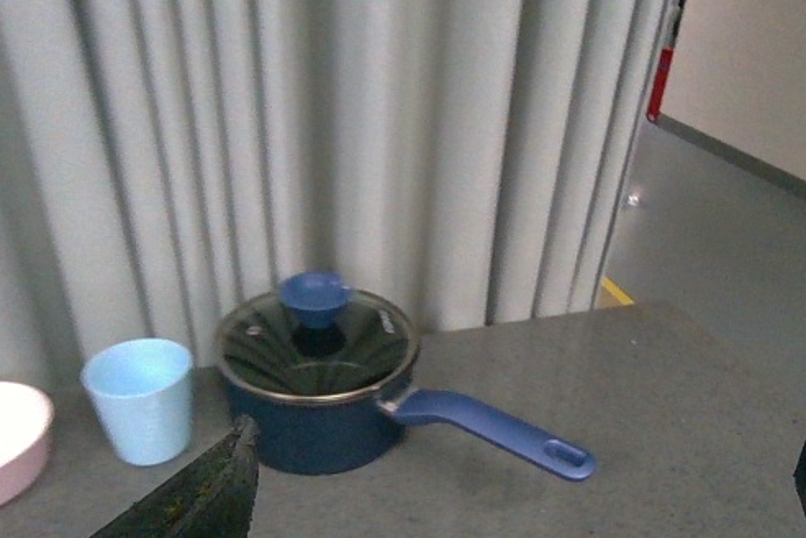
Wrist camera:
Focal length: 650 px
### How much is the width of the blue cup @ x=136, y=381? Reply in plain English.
About 0.073m.

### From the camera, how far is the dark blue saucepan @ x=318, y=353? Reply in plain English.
The camera is 0.534m from the dark blue saucepan @ x=318, y=353.

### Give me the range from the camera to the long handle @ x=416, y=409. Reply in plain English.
I'd estimate 0.498m.

